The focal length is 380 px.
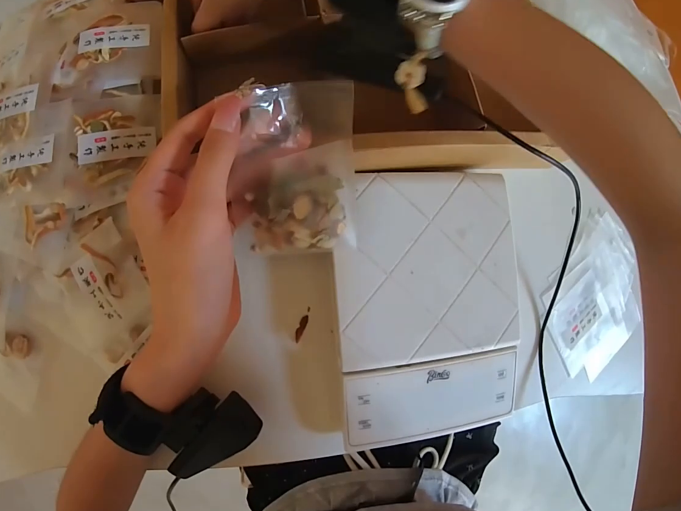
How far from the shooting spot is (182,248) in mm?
147

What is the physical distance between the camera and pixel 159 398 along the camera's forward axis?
16.0cm

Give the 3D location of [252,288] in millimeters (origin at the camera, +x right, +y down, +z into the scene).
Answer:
(-59, 21, 244)

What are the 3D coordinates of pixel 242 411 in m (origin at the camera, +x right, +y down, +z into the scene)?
(-0.058, 0.093, 0.204)

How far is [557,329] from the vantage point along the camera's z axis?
0.901 ft

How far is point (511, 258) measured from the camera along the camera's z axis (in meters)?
0.242

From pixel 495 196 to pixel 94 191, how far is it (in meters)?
0.262

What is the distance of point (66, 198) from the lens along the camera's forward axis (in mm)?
182

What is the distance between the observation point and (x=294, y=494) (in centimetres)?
35.6

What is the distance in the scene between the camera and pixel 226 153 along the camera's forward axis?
15.6cm

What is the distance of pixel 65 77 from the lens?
17.6cm

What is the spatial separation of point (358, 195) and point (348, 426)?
147mm

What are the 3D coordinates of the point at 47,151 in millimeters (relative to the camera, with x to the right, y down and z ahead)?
(-178, -69, 172)

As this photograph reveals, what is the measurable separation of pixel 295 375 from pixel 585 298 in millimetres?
255

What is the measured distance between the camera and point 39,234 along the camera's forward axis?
7.27 inches

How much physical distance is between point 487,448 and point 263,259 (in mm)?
405
